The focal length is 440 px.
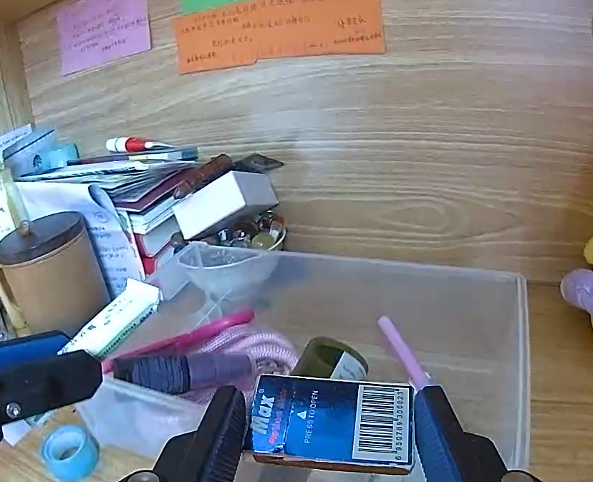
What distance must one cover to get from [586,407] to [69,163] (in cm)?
55.0

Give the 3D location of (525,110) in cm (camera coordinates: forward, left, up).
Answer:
(32.5, -18.8, 11.4)

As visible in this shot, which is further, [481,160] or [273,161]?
[273,161]

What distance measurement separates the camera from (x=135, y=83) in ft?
1.48

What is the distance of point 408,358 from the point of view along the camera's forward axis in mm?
271

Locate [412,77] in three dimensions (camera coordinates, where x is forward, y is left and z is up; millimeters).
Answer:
(352, -96, 141)

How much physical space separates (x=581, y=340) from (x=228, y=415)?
313 millimetres

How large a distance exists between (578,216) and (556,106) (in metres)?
0.10

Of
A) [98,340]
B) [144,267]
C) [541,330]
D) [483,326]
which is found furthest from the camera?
[144,267]

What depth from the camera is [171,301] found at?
0.34 metres

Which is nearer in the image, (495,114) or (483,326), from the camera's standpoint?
(483,326)

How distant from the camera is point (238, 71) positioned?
0.41 metres

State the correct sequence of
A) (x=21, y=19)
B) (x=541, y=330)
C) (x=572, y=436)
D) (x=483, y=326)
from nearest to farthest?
(x=572, y=436) → (x=483, y=326) → (x=541, y=330) → (x=21, y=19)

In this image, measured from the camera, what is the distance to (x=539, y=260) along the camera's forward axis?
0.37 m

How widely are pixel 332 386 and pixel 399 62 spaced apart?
309 millimetres

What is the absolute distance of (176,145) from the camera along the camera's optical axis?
0.47m

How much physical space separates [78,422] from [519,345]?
0.31 meters

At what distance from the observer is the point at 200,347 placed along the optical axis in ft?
0.98

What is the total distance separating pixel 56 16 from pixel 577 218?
61.6 centimetres

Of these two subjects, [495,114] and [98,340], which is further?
[495,114]

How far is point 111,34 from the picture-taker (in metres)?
0.43

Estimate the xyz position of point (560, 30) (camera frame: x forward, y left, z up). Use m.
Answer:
(0.283, -0.207, 0.178)

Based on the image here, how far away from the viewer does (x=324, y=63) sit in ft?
1.23
